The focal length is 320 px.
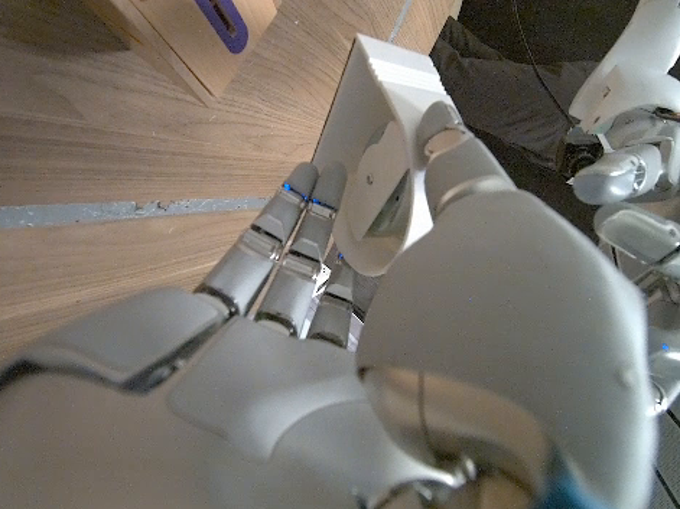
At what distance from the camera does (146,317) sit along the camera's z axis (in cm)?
7.1

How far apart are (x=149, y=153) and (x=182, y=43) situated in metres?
0.15

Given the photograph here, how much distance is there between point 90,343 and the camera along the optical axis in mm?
63

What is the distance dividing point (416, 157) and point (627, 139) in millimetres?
248

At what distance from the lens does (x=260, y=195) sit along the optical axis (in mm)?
519

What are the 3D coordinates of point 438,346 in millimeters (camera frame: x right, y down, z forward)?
(19, 17, 61)

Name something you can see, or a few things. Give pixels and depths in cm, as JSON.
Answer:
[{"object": "box", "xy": [182, 32], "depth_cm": 20.0}]

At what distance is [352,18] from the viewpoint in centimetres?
46.8

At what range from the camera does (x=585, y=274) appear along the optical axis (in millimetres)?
58

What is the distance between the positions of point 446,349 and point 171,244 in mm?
426

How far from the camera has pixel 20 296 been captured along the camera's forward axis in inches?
11.76

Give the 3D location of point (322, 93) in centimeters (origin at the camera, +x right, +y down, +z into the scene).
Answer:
(-2.5, -22.8, 50.7)

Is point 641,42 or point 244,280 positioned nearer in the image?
point 244,280

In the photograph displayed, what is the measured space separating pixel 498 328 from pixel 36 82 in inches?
12.39

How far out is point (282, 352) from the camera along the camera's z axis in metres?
0.07

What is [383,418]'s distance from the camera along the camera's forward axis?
2.45 inches

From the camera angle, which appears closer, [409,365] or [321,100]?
[409,365]

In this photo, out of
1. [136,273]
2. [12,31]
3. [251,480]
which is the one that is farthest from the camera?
[136,273]
